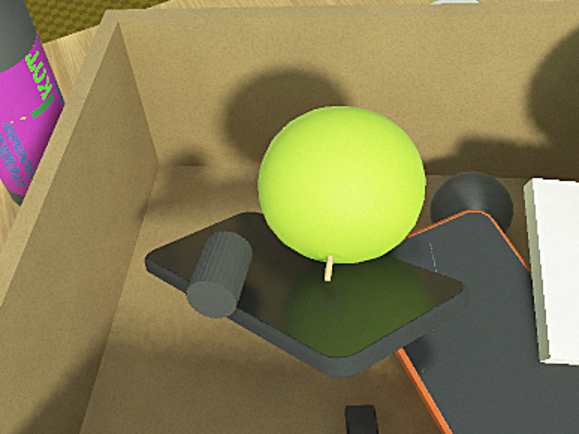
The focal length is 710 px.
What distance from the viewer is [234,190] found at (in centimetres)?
45.3

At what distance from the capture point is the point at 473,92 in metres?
0.397

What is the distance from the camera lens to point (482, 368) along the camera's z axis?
1.018 feet

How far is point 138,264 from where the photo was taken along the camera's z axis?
1.379 ft

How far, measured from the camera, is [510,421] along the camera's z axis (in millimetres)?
300

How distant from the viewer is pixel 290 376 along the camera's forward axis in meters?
0.371
